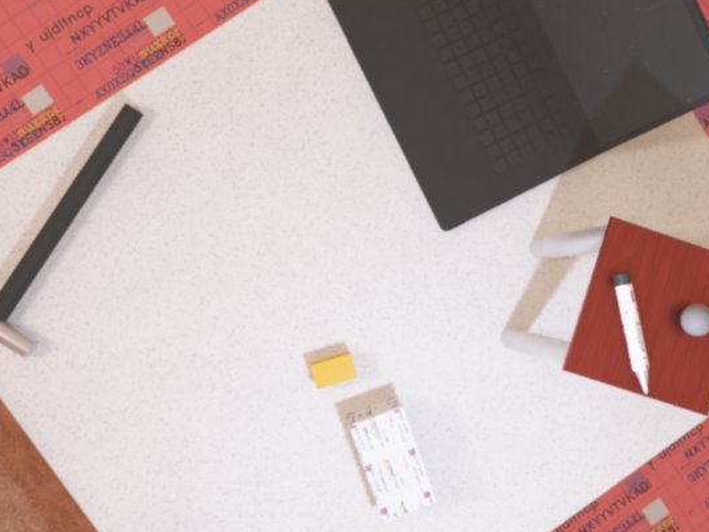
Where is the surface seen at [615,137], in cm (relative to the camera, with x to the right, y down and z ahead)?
(32.1, -15.8, 98.6)

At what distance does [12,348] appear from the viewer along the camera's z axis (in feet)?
3.171

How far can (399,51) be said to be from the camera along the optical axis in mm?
1007

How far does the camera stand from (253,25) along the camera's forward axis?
3.316 feet

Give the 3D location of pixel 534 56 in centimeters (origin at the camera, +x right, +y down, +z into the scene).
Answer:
(22.6, -26.2, 101.5)

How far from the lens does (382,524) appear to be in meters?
1.009

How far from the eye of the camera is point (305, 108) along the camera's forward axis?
1.012 m

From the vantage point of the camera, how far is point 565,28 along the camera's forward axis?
38.68 inches

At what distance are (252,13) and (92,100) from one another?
3.125ft

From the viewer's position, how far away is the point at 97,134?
3.279 feet

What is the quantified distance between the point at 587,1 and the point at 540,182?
8.56 inches

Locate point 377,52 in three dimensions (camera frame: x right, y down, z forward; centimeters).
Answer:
(2.9, -26.2, 100.6)

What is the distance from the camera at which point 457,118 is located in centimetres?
101.0

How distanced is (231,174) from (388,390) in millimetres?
331

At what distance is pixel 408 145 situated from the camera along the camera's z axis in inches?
39.61
